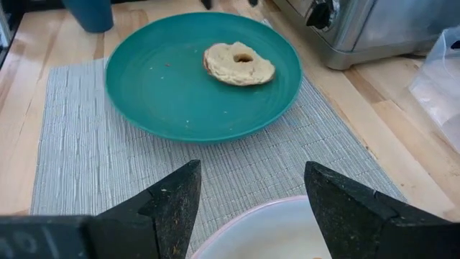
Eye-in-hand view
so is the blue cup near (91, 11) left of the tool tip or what yes
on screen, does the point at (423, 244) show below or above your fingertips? below
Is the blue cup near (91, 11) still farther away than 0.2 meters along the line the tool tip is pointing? yes
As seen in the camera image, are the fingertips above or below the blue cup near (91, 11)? below
